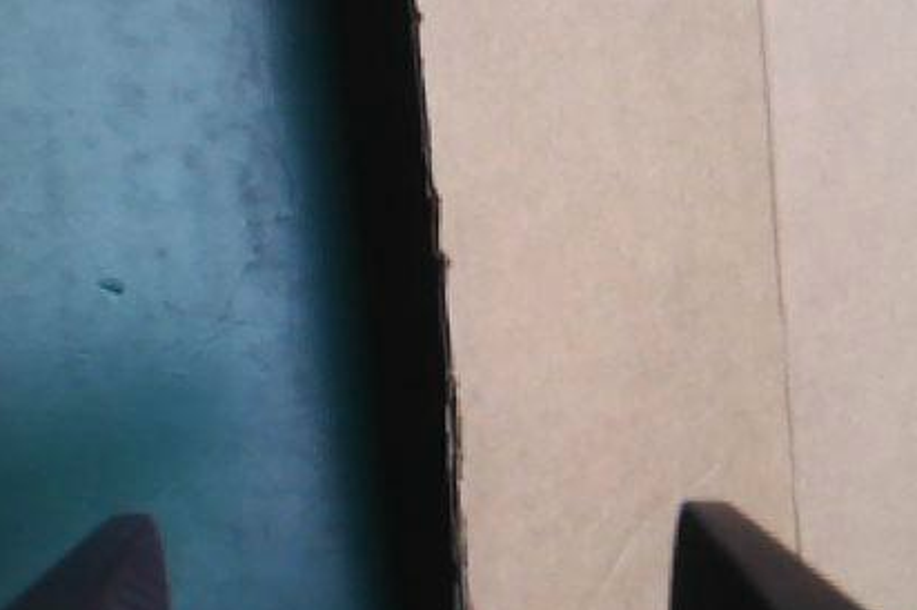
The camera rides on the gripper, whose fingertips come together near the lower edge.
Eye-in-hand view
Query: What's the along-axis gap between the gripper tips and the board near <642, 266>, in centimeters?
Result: 9.5 centimeters
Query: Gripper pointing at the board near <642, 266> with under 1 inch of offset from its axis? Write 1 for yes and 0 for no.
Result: 0
